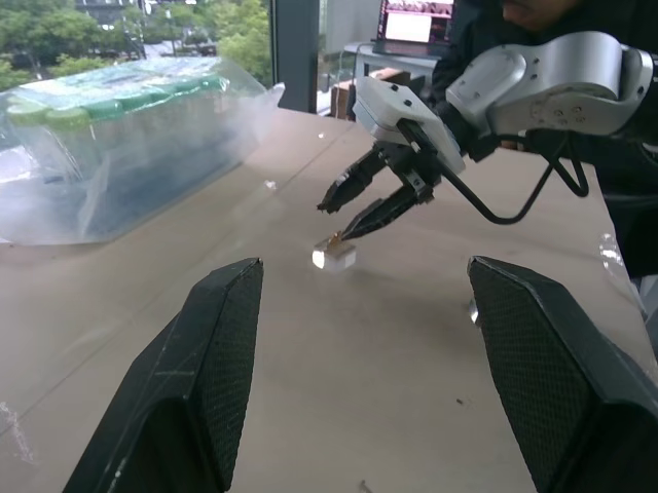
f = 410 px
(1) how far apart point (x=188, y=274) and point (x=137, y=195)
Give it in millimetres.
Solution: 143 mm
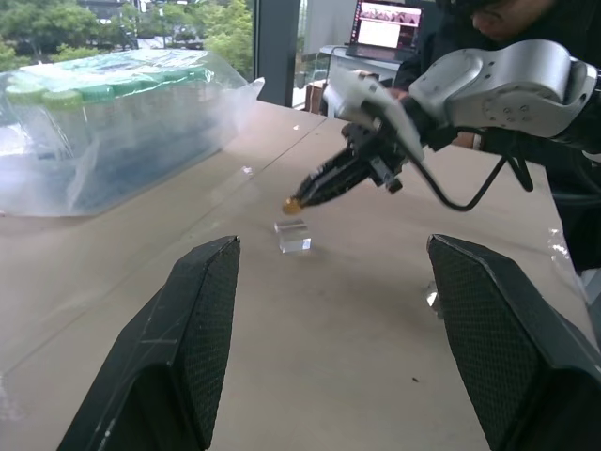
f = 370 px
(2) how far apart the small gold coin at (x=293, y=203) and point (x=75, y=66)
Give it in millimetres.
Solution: 306 mm
